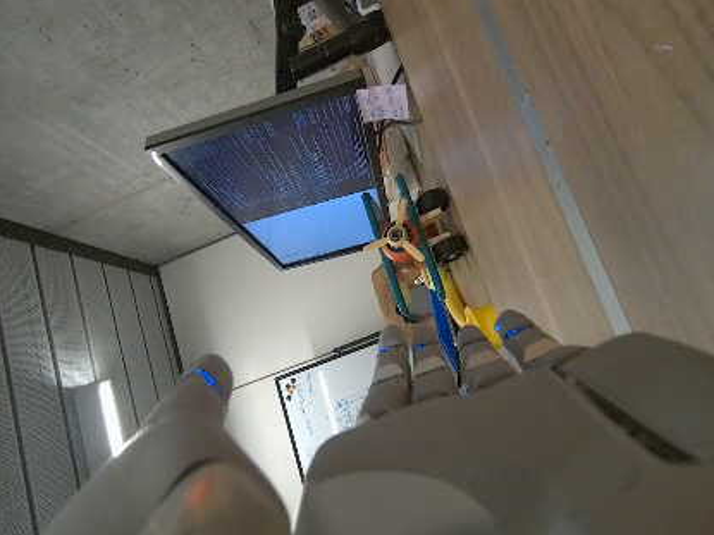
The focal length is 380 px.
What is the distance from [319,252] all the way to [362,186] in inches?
13.29

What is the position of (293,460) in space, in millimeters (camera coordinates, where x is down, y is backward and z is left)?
(1040, -2142, 376)

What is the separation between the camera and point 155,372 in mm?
2150

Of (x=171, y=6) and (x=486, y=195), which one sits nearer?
(x=486, y=195)

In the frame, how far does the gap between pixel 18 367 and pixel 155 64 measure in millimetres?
1192

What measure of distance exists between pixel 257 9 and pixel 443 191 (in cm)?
88.9

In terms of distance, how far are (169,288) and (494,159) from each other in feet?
8.640

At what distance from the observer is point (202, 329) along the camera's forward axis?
244.8cm

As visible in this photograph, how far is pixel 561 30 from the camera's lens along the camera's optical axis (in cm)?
19.7

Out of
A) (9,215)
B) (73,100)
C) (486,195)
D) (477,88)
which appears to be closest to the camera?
(477,88)

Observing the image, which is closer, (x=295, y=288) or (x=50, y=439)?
(x=50, y=439)

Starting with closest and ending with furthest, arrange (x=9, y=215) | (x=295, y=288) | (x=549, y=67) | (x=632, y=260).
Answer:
1. (x=632, y=260)
2. (x=549, y=67)
3. (x=9, y=215)
4. (x=295, y=288)

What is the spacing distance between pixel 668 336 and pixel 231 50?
1422 millimetres

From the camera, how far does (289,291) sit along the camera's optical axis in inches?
93.73

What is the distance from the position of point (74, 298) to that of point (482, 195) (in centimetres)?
209.7

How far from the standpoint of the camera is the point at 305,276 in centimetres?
238.2

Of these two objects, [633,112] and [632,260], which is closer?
[633,112]

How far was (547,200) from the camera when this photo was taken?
26.1 cm

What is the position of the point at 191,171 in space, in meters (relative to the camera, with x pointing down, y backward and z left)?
(-0.161, -0.707, 0.305)

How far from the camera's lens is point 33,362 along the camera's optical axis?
1499 mm

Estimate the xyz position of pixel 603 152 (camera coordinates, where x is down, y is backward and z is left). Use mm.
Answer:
(-50, -193, -118)

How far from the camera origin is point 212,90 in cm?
141.0

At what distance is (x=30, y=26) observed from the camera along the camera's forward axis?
101.0 cm
